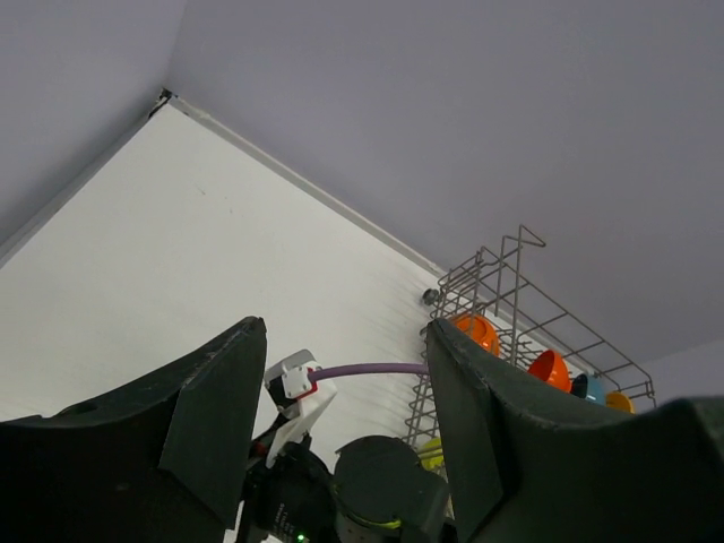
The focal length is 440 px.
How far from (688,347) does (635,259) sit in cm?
31.3

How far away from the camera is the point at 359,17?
61.4 centimetres

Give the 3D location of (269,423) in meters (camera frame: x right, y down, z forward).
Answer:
(-0.126, 0.192, 0.583)

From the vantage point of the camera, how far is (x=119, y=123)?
0.667 meters

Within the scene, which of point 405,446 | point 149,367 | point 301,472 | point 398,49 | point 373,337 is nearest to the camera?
point 405,446

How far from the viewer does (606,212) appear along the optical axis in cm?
75.6

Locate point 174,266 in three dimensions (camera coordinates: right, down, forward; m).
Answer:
(-0.264, -0.016, 0.612)

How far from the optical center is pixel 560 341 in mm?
976

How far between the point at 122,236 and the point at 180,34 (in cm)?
34.6

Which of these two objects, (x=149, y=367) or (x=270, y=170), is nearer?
(x=149, y=367)

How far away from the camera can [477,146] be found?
2.361ft

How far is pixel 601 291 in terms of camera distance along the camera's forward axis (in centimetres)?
89.5

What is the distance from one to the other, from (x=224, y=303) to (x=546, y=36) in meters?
0.568

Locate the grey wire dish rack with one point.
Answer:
[509,283]

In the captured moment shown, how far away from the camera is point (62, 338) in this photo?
0.498m

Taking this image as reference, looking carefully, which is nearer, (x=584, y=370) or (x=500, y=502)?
(x=500, y=502)

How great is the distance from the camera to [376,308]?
2.579 ft

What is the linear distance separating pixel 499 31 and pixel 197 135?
0.496m
